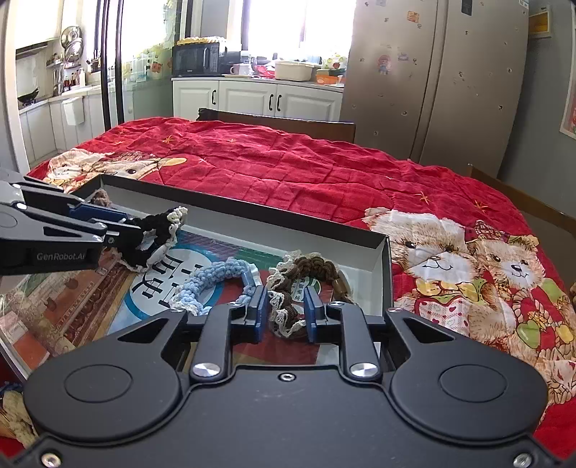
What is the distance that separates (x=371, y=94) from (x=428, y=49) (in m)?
0.38

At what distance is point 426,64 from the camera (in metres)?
0.94

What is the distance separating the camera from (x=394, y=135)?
117.4 cm

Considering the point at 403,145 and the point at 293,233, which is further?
the point at 403,145

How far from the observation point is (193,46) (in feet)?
5.16

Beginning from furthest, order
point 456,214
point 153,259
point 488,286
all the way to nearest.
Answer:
1. point 456,214
2. point 488,286
3. point 153,259

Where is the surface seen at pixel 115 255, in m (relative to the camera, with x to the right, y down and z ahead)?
(-0.152, 0.025, 0.203)

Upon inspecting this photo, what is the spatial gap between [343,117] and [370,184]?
0.97m

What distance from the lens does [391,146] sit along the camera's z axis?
1.20 metres

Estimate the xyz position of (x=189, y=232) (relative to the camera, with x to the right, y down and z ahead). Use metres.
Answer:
(-0.090, 0.005, 0.239)

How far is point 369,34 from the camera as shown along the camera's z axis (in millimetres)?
957

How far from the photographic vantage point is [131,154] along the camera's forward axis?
0.41 m

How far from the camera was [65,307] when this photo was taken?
0.15m

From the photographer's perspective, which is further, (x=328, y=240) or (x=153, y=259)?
(x=328, y=240)

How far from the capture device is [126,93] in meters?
1.55

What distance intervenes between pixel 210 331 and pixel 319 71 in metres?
1.90

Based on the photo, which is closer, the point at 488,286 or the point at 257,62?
the point at 488,286

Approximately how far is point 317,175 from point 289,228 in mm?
175

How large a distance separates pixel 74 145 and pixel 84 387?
132.95 inches

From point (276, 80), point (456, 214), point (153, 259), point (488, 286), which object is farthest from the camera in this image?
point (276, 80)

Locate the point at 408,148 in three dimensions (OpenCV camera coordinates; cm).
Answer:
(59.6, -38.1, 117.6)

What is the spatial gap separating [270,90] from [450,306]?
1.72m

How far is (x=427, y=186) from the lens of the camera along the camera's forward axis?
39.9cm
